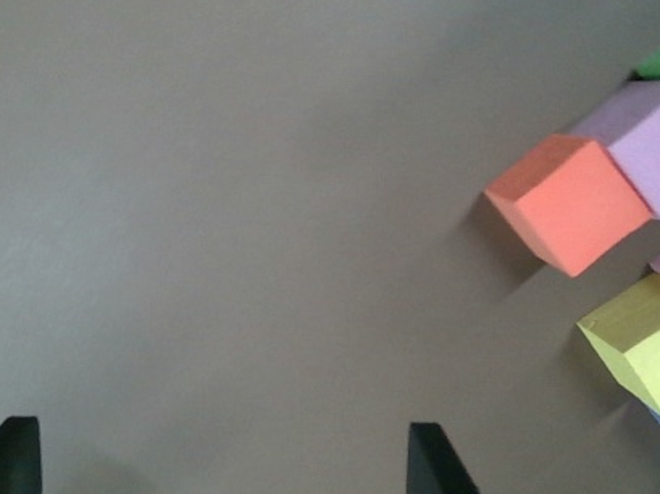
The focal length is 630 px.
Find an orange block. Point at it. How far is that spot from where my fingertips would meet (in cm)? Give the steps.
Where the fingertips would meet: at (225, 454), depth ≈ 16.4 cm
Orange block: at (567, 199), depth ≈ 36.7 cm
Ahead = object depth - fingertip depth = 36.7 - 16.4 = 20.3 cm
Right of the fingertips ≈ 18.9 cm
Down from the fingertips ≈ -7.3 cm
Distance = sqrt(ahead^2 + right^2 + down^2) = sqrt(20.3^2 + 18.9^2 + (-7.3)^2) = 28.7 cm
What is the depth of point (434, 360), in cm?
45.2
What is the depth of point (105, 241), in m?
0.44
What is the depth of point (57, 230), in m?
0.44
